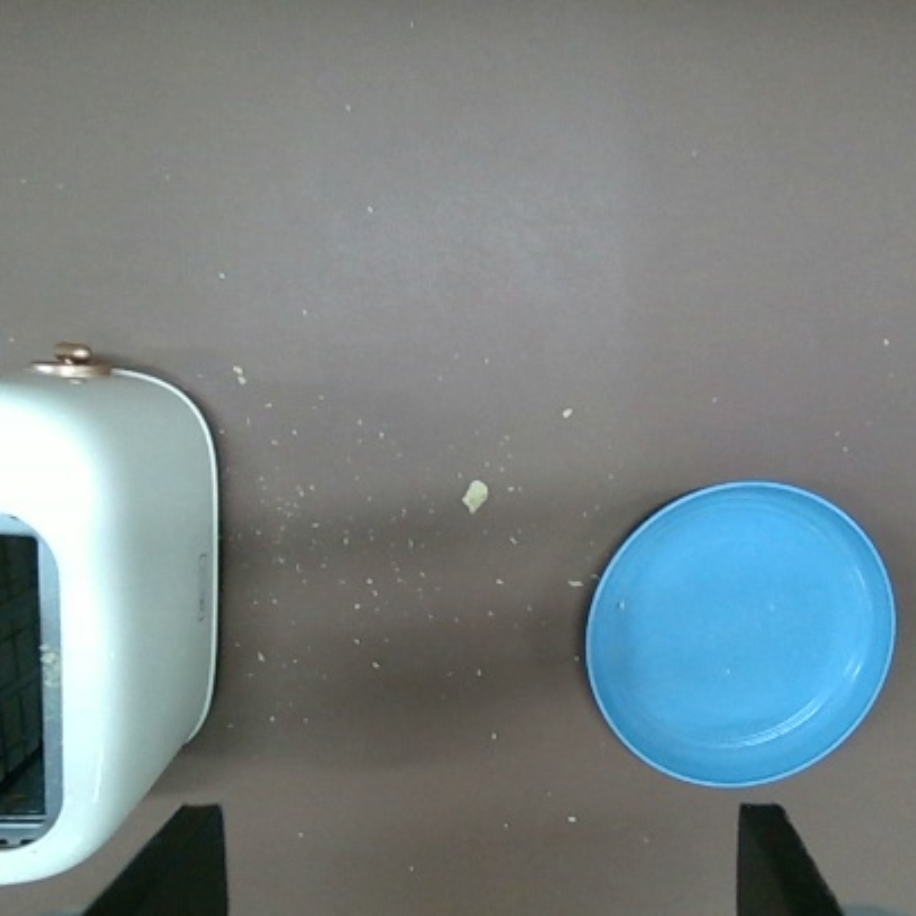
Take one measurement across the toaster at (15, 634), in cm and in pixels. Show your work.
Physical size ≈ 22.3 cm
Edges: (15, 373), (15, 881)
Size in pixels = 881 - 373 = 508 px
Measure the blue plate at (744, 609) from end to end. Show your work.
Physical size ≈ 19.9 cm
Edges: (629, 745), (853, 522)
Size in pixels = sqrt((853 - 629)^2 + (745 - 522)^2) = 316 px
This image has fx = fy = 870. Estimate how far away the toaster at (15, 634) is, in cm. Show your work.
Distance from the camera = focal length * physical size / size in pixels = 870 * 22.3 / 508 = 38.2 cm
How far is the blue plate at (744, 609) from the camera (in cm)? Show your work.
Distance from the camera = focal length * physical size / size in pixels = 870 * 19.9 / 316 = 54.8 cm
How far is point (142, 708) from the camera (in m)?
0.404
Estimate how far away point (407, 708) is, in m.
0.552
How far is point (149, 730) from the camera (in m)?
0.418
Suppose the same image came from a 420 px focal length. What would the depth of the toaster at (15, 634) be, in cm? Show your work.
Distance from the camera = focal length * physical size / size in pixels = 420 * 22.3 / 508 = 18.4 cm
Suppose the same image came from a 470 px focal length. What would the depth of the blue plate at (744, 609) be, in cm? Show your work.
Distance from the camera = focal length * physical size / size in pixels = 470 * 19.9 / 316 = 29.6 cm
